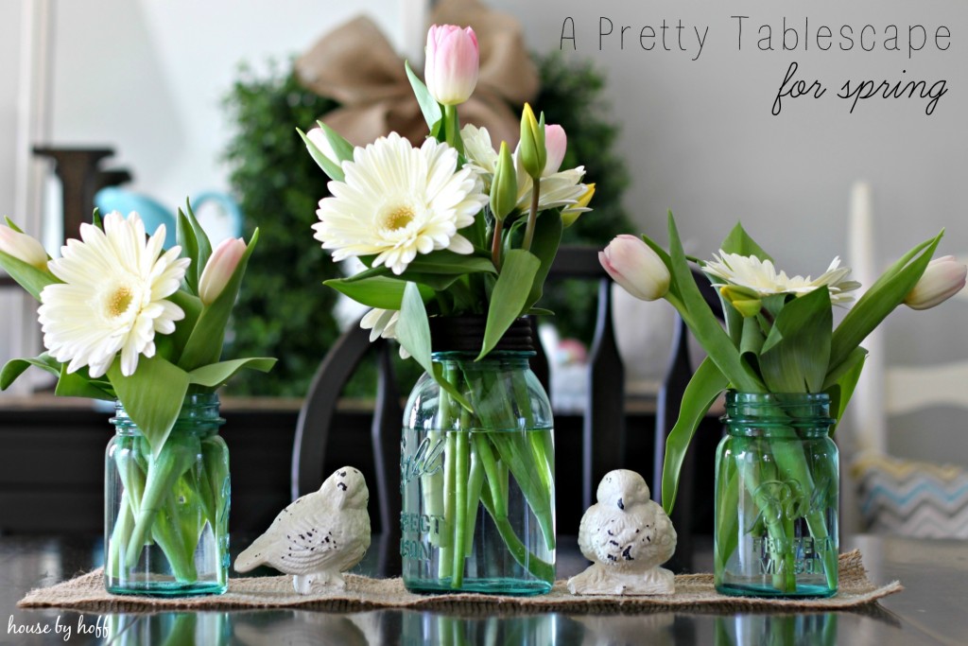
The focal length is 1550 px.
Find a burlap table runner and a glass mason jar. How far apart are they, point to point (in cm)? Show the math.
Burlap table runner: pixel (465, 604), depth ≈ 98.9 cm
Glass mason jar: pixel (479, 468), depth ≈ 97.6 cm
Offset in the image plane ≈ 8.9 cm
Depth offset = 98.9 - 97.6 = 1.3 cm
Total distance = sqrt(offset in the image plane^2 + depth offset^2) = sqrt(8.9^2 + 1.3^2) = 9.0 cm
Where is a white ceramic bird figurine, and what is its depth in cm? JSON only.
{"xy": [317, 533], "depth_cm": 100.1}
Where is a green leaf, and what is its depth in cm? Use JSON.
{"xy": [706, 320], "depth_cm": 99.7}
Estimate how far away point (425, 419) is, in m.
0.995
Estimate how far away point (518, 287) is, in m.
0.953
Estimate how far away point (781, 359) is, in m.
0.987
